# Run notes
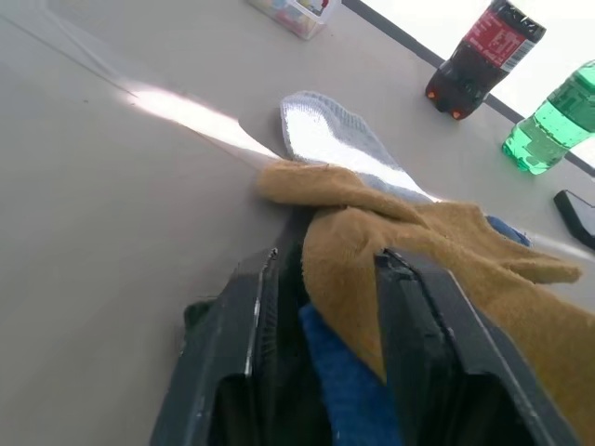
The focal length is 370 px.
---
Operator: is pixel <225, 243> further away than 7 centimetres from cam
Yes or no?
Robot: yes
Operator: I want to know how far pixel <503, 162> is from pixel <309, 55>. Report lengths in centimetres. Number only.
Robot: 27.1
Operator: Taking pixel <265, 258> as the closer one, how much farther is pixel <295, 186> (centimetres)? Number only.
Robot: 7.5
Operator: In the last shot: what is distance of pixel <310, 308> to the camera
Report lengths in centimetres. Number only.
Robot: 12.6
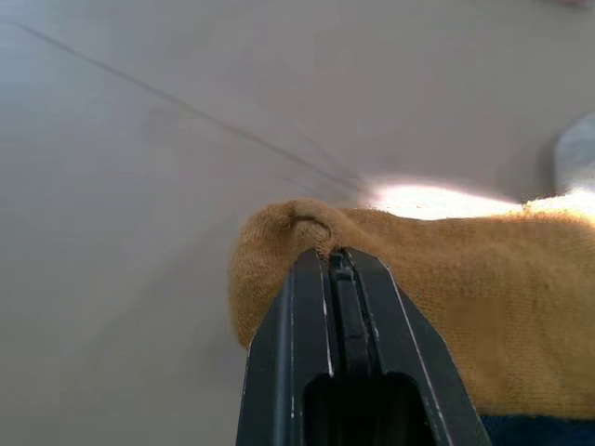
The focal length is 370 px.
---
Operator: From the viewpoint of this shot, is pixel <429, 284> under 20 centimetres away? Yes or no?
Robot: yes
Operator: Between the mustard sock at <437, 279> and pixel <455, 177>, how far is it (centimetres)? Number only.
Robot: 9.6
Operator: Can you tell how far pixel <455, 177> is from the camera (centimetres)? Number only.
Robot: 18.5
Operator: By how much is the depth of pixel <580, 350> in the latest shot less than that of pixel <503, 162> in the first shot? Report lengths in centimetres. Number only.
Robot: 34.1
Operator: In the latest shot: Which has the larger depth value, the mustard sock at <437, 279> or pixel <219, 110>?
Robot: pixel <219, 110>
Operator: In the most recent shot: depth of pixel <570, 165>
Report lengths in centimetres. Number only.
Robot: 17.8
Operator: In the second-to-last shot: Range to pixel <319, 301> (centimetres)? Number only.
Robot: 12.0
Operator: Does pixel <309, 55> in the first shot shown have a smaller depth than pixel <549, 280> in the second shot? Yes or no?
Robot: no
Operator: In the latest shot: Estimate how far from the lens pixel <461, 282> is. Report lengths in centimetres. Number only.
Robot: 10.7
